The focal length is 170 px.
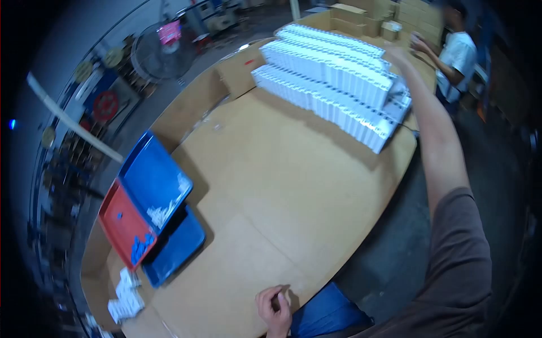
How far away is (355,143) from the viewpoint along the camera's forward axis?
50.1 cm

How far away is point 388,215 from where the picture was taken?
0.921 meters

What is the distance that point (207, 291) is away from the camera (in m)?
0.425

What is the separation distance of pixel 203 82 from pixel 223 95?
11.4cm

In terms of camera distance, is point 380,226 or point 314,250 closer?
point 314,250

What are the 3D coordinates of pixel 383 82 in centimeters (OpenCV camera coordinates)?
(30.4, -25.9, 37.4)

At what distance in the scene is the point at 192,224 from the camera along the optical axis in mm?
501

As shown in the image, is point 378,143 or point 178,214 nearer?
point 378,143

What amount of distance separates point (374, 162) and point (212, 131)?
59.2cm

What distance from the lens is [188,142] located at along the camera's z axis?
2.157 ft

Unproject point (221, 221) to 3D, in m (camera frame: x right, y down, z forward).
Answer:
(-0.171, 0.149, 0.516)

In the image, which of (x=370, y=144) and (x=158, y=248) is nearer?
(x=370, y=144)

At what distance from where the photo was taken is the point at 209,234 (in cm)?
50.4

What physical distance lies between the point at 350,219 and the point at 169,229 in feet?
2.014

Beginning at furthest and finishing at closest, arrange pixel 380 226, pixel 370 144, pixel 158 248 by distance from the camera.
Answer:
pixel 380 226, pixel 158 248, pixel 370 144

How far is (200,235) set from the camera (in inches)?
18.73

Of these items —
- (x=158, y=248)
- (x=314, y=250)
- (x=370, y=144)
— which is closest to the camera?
(x=314, y=250)

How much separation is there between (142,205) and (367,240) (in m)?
1.160

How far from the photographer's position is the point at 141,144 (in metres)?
0.515

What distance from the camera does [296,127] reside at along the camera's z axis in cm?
57.1

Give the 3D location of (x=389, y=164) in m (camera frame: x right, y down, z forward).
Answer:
(0.350, -0.028, 0.454)

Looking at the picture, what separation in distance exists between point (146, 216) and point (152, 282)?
0.829ft

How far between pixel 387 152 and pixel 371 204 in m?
0.183
